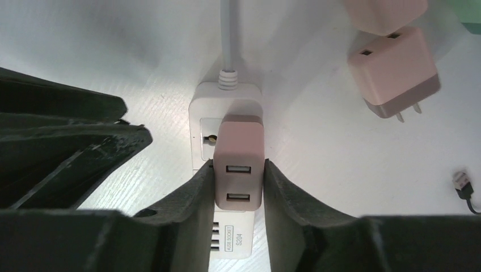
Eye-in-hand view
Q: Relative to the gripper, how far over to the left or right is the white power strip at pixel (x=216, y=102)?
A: left: 1.5 centimetres
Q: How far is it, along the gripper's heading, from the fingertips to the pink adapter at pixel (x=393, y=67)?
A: ~4.4 centimetres
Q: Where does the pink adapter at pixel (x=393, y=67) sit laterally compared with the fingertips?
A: right: 9.3 centimetres
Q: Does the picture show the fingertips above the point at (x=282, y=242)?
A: yes
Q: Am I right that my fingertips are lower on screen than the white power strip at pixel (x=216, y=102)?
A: yes
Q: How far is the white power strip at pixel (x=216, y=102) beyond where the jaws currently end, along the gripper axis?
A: ~3.2 centimetres
